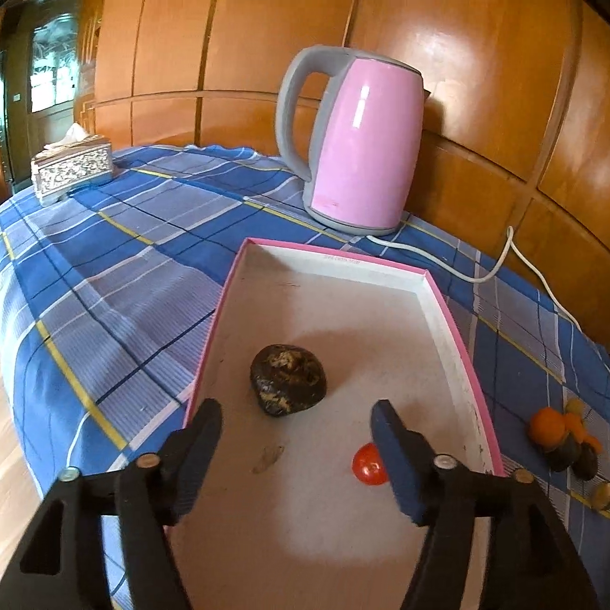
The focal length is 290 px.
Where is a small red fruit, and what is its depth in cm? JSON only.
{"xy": [368, 465], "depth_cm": 13.6}
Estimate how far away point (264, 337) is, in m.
0.22
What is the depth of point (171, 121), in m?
0.63
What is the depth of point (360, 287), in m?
0.28
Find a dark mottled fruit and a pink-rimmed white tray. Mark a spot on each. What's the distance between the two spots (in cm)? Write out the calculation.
Dark mottled fruit: at (288, 380), depth ≈ 16.5 cm
Pink-rimmed white tray: at (448, 325), depth ≈ 22.4 cm
Gap across the image ≈ 14.0 cm
Depth gap = 22.4 − 16.5 = 5.9 cm
Distance = √(gap across the image² + depth gap²) = √(14.0² + 5.9²) = 15.2 cm
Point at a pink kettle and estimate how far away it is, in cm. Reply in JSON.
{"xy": [363, 141], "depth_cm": 28.0}
